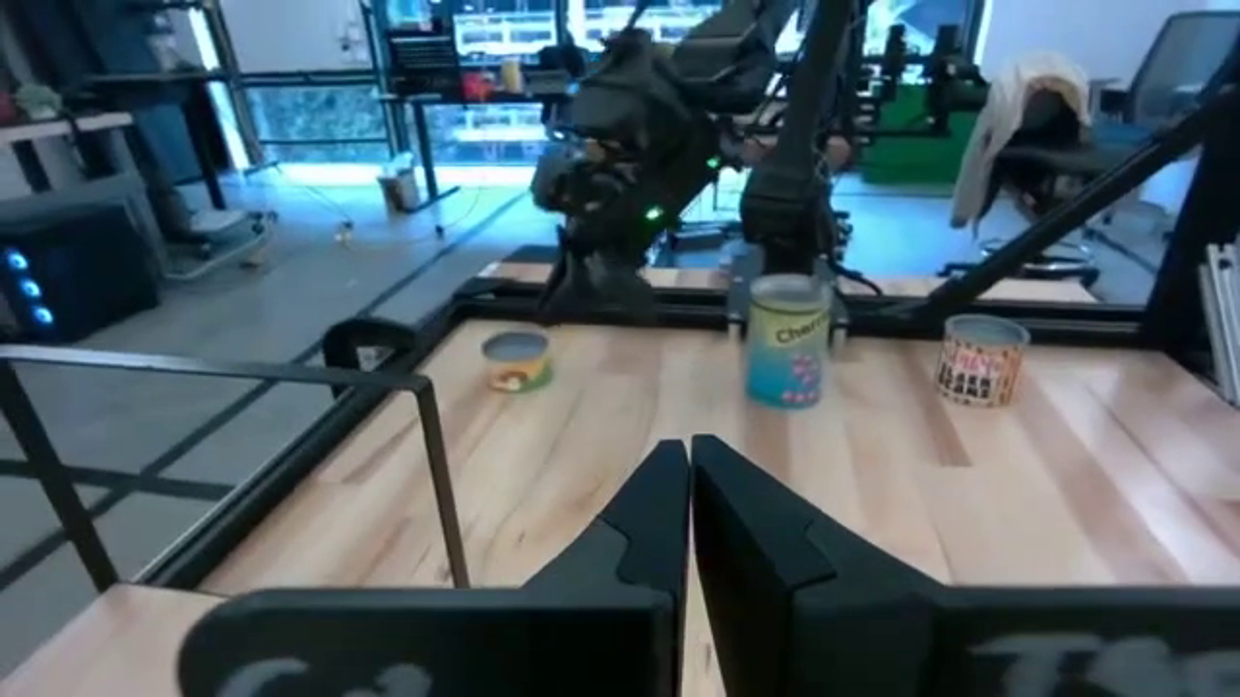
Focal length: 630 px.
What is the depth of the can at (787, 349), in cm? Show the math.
True size ≈ 11.1 cm
Endpoints: (787, 275), (787, 407)
Size in the image = 407 − 275 = 132 px
Depth = focal length × true size ÷ size in the image = 630 × 11.1 ÷ 132 = 53.0 cm
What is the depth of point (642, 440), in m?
0.50
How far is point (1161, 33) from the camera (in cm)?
321.2
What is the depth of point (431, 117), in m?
4.12
